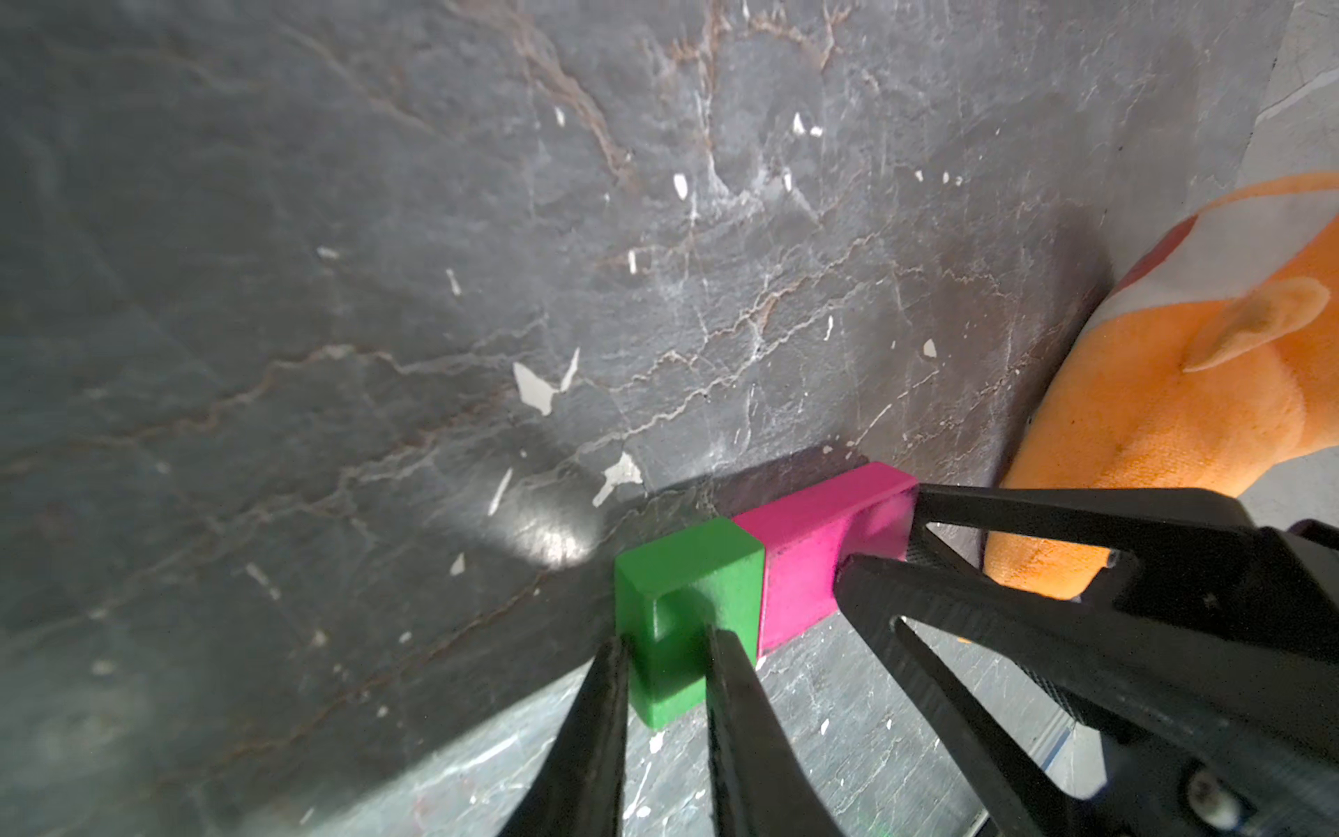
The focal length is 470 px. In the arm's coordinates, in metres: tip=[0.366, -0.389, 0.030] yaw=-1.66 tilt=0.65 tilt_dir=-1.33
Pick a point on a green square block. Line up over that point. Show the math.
Green square block: at (689, 580)
Where the gripper would land: (668, 666)
Gap right in the picture ≈ 0.000 m
Gap up in the picture ≈ 0.023 m
Picture right, in the arm's axes = (cos(yaw), sin(yaw)) = (cos(-1.66), sin(-1.66)) = (-0.089, -0.996)
Picture up, in the arm's axes = (-sin(yaw), cos(yaw)) = (0.996, -0.089)
Move = gap right * picture right + gap up * picture up = 0.000 * (-0.089, -0.996) + 0.023 * (0.996, -0.089) = (0.023, -0.002) m
Target = tip + move = (0.366, -0.389) + (0.023, -0.002) = (0.389, -0.391) m
Length of the move = sqrt(0.023^2 + (-0.002)^2) = 0.023 m
Lined up before the move (within 0.02 m)? 0.023 >= 0.02, so no
